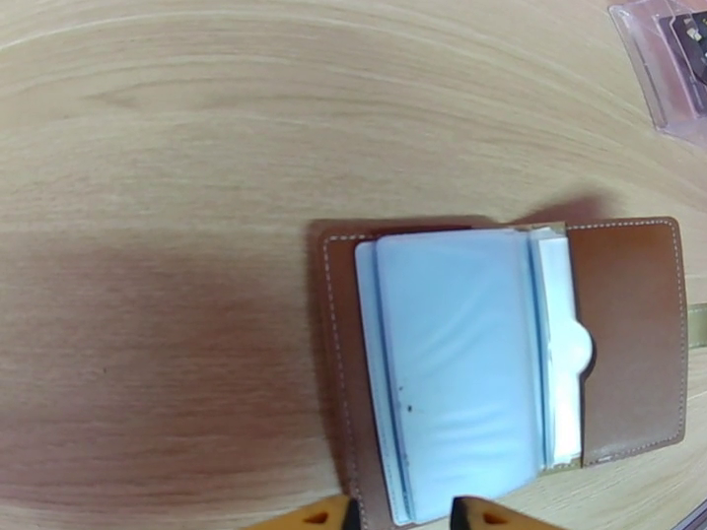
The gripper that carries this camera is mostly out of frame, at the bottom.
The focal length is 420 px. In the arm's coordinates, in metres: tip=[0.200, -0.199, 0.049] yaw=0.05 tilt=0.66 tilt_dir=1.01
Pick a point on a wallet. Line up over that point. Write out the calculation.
Wallet: at (634, 338)
Where the gripper would land: (358, 467)
Offset right in the picture ≈ 0.112 m
Offset up in the picture ≈ 0.038 m
Picture right, in the arm's axes = (cos(yaw), sin(yaw)) = (cos(0.05), sin(0.05)) = (0.999, 0.050)
Picture up, in the arm's axes = (-sin(yaw), cos(yaw)) = (-0.050, 0.999)
Move = offset right * picture right + offset up * picture up = 0.112 * (0.999, 0.050) + 0.038 * (-0.050, 0.999) = (0.110, 0.044) m
Target = tip + move = (0.200, -0.199) + (0.110, 0.044) = (0.310, -0.155) m
Length of the move = sqrt(0.110^2 + 0.044^2) = 0.118 m
Already lined up (within 0.02 m)? 0.118 >= 0.02, so no
